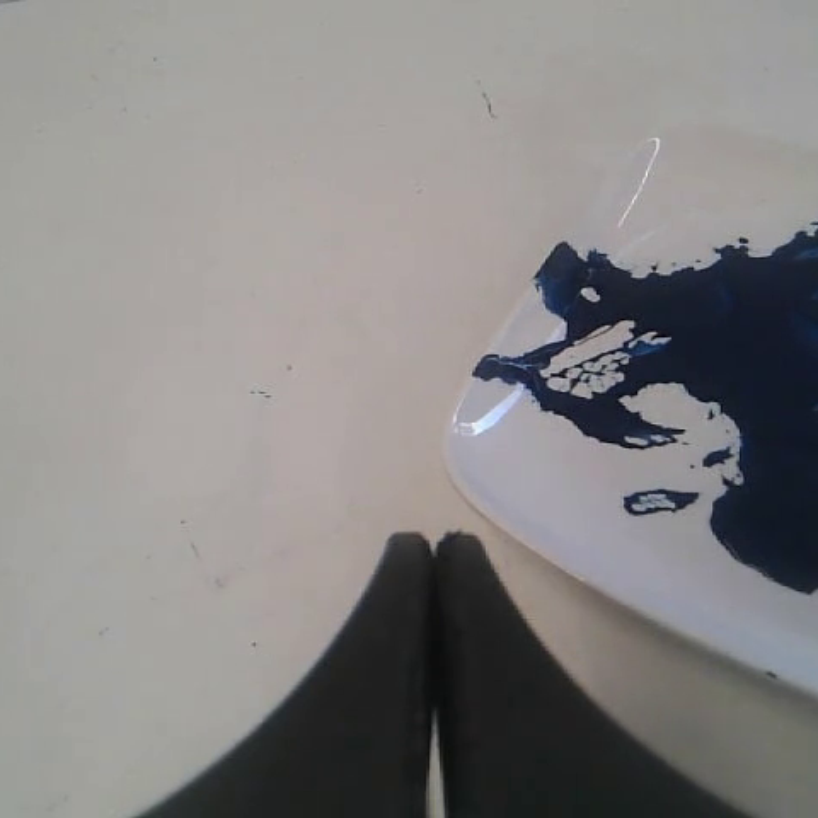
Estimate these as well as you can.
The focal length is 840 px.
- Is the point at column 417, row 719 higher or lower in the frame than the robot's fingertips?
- lower
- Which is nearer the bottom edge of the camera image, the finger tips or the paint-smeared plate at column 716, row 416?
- the finger tips
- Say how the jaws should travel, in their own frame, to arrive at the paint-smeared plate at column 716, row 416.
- 0.099 m to the right / 0.044 m down / 0.165 m forward
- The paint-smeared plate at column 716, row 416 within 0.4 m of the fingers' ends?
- yes
